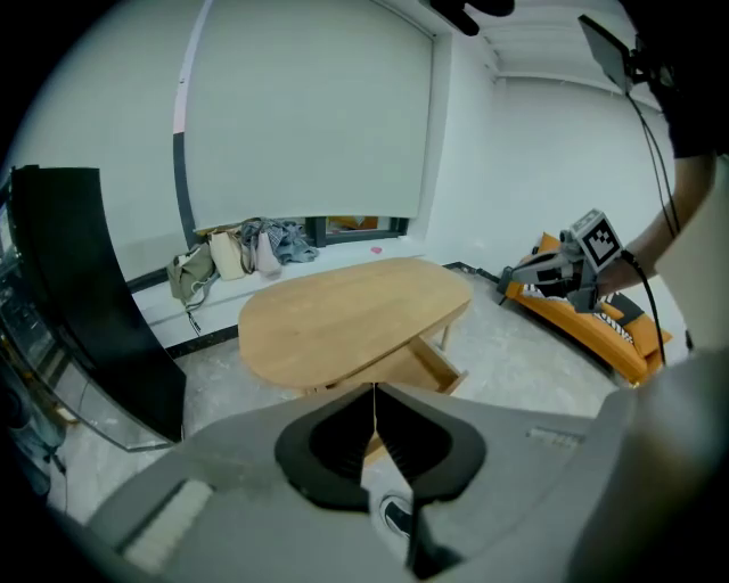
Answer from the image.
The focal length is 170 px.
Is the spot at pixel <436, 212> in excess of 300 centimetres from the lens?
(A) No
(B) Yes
(A) No

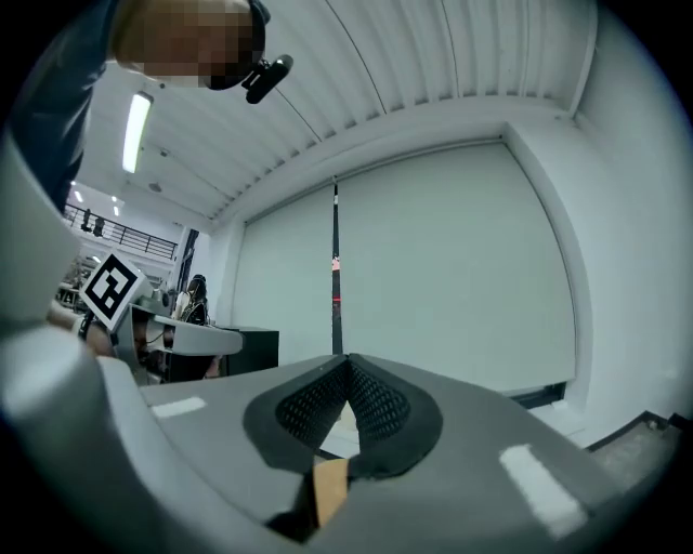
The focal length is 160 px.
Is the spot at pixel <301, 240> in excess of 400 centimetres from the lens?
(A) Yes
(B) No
(B) No

